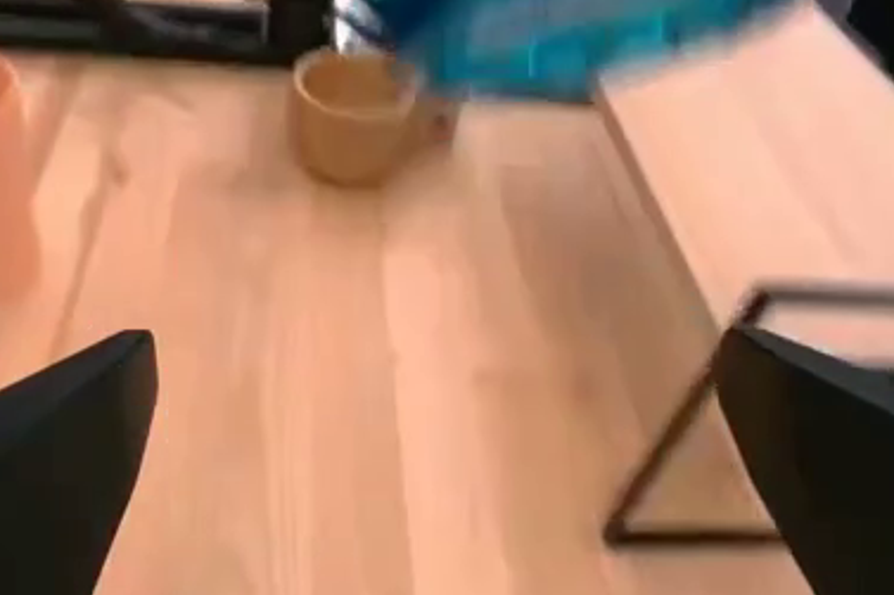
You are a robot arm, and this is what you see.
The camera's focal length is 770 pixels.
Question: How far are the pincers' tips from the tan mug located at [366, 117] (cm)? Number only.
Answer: 41.8

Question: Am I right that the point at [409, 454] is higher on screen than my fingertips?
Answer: no

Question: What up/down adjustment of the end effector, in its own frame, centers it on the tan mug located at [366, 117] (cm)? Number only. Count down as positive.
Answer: 5.5

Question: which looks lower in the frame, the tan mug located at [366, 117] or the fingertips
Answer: the fingertips

